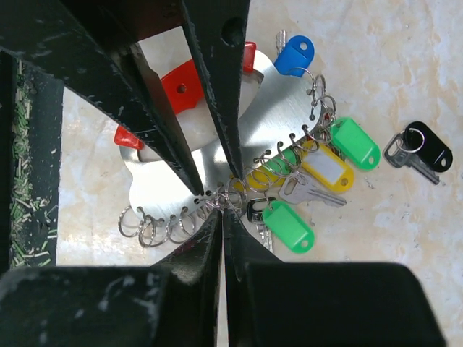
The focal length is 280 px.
Prompt: Slicing the image top to bottom at a point between the green tag located at [282, 220] and the black tag located at [435, 153], would the green tag located at [282, 220] be in the left or right half?
Response: left

Prompt: From the camera's view, does putting your hand on the right side of the red-handled metal opener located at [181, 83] and pushing move the red-handled metal opener toward the green tag located at [282, 220]?
Response: no

Prompt: Would light from a torch held at the black tag located at [435, 153] have to travel left or right across the picture to reach the red-handled metal opener?
Response: left

Prompt: Splitting the photo into two halves along a vertical line through the gripper, is the blue-tagged key located at [298, 53] missing from the right or left part?
Response: left

Prompt: Cutting away the image from the bottom up, is the green tag located at [282, 220] gone before the blue-tagged key located at [298, 53]?
Response: yes

